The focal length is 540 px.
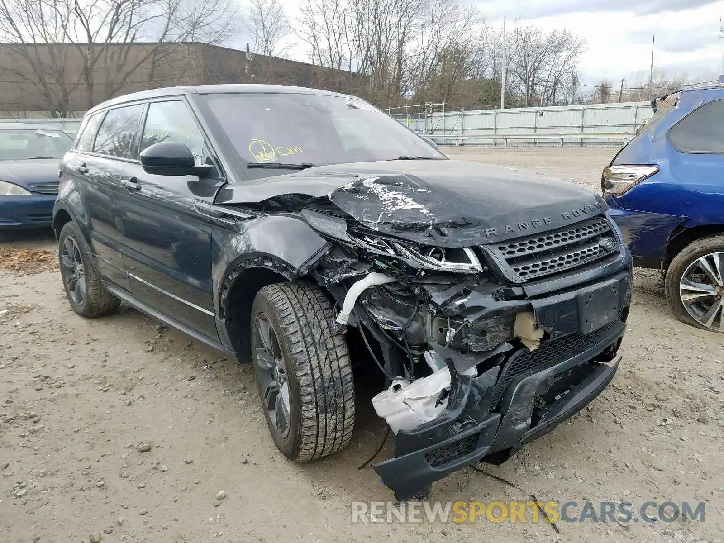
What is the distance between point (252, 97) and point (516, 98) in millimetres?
50744

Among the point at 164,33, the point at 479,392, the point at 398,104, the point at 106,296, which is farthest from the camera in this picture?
the point at 398,104

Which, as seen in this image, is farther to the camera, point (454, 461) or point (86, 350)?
point (86, 350)

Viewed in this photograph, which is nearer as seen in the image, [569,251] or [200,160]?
[569,251]

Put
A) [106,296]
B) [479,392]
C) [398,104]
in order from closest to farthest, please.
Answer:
1. [479,392]
2. [106,296]
3. [398,104]

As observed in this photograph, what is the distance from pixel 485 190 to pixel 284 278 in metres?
1.09

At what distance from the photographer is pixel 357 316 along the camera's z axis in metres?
2.27

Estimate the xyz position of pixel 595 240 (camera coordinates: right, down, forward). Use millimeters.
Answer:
(1069, -142, 2461)

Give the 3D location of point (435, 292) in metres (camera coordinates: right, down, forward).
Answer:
(0.27, 0.08, 2.01)

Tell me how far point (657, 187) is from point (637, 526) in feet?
8.93

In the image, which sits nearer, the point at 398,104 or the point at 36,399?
the point at 36,399

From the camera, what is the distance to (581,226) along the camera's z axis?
243cm

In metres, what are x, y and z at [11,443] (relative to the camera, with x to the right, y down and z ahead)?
(-1.94, 0.95, 2.98)

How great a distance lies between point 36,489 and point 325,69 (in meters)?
46.7

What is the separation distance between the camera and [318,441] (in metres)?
2.45

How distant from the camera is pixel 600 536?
2174mm

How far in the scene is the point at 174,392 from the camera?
350 centimetres

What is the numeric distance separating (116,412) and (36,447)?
0.45 meters

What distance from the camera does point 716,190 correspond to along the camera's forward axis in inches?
151

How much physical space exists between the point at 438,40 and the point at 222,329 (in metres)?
49.6

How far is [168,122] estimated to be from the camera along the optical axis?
3.44 metres

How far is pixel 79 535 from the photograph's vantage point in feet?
7.52

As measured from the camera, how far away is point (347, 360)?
239 cm
